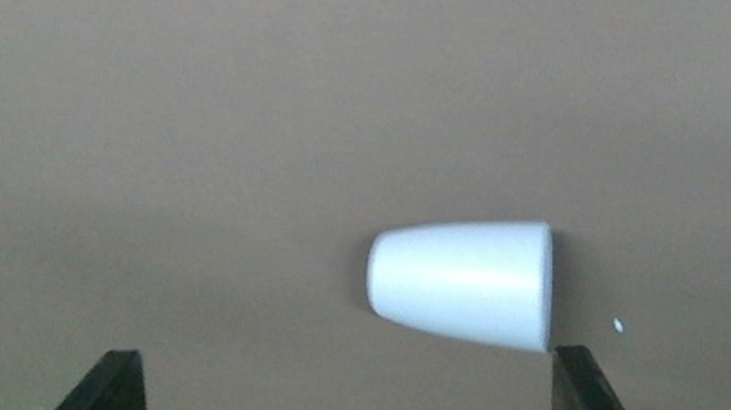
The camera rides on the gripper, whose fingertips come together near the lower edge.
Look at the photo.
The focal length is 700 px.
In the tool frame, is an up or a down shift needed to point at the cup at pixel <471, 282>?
Down
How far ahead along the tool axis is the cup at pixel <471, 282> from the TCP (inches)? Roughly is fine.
About 10 in
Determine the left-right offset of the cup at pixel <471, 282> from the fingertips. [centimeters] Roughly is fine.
Right: 5 cm
